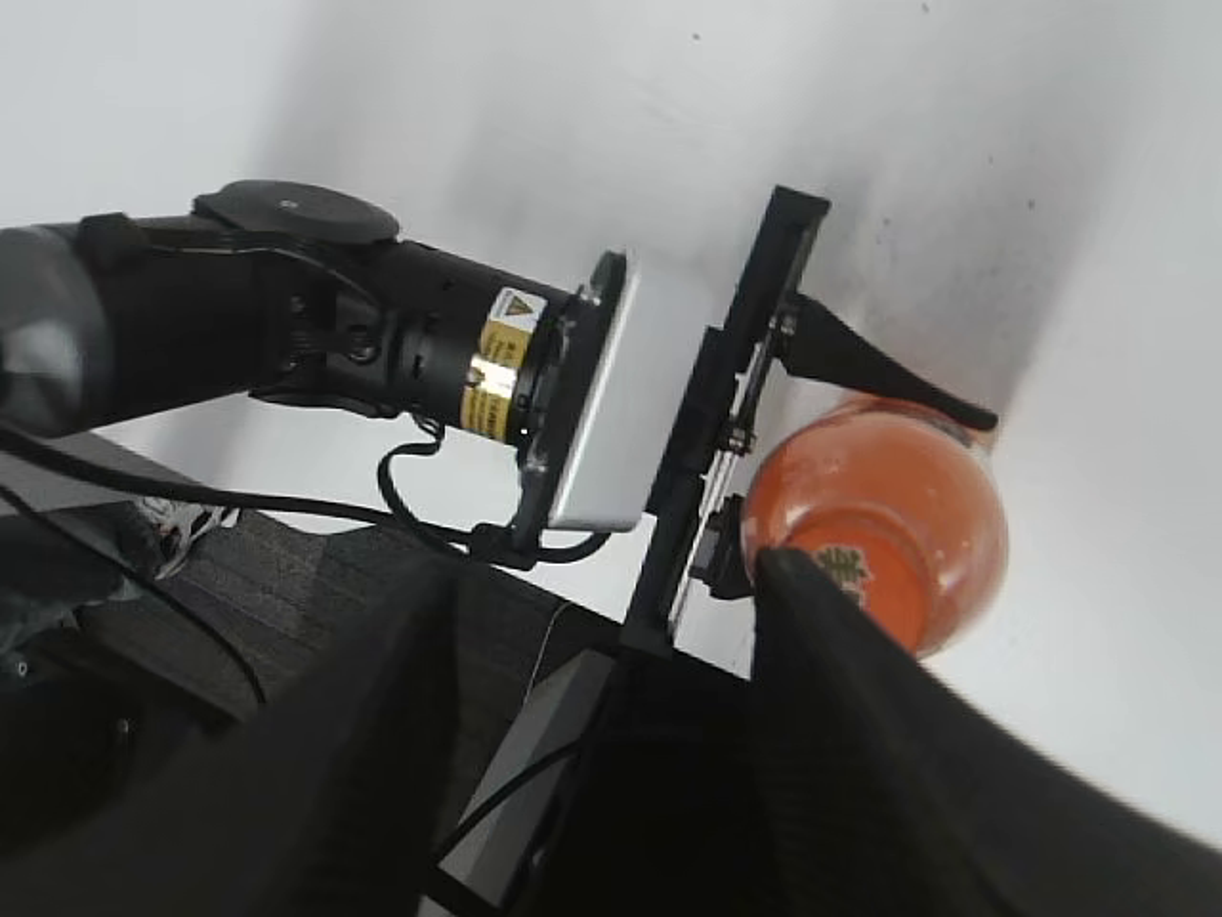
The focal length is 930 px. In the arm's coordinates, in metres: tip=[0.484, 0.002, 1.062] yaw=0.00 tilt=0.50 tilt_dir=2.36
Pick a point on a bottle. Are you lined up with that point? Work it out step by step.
Bottle: pixel (867, 526)
Going straight down, the gripper lands at: (759, 496)
Error right in the image ≈ 0.028 m
Error up in the image ≈ 0.001 m
Image right, in the arm's axes = (cos(yaw), sin(yaw)) = (cos(0.00), sin(0.00)) = (1.000, 0.000)
Image up, in the arm's axes = (-sin(yaw), cos(yaw)) = (0.000, 1.000)
Move = error right · image right + error up · image up = 0.028 · (1.000, 0.000) + 0.001 · (0.000, 1.000) = (0.028, 0.001) m
New position = tip + move = (0.484, 0.002) + (0.028, 0.001) = (0.512, 0.003) m
Length of the move = √(0.028² + 0.001²) = 0.028 m
Lined up (within 0.02 m)? 0.028 ≥ 0.02, so no
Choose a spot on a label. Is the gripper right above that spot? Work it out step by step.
Label: pixel (516, 314)
Going straight down, the gripper lands at: (759, 496)
Error right in the image ≈ -0.092 m
Error up in the image ≈ 0.045 m
Image right, in the arm's axes = (cos(yaw), sin(yaw)) = (cos(0.00), sin(0.00)) = (1.000, 0.000)
Image up, in the arm's axes = (-sin(yaw), cos(yaw)) = (0.000, 1.000)
Move = error right · image right + error up · image up = -0.092 · (1.000, 0.000) + 0.045 · (0.000, 1.000) = (-0.092, 0.045) m
New position = tip + move = (0.484, 0.002) + (-0.092, 0.045) = (0.392, 0.047) m
Length of the move = √((-0.092)² + 0.045²) = 0.102 m
Lined up (within 0.02 m)? 0.102 ≥ 0.02, so no
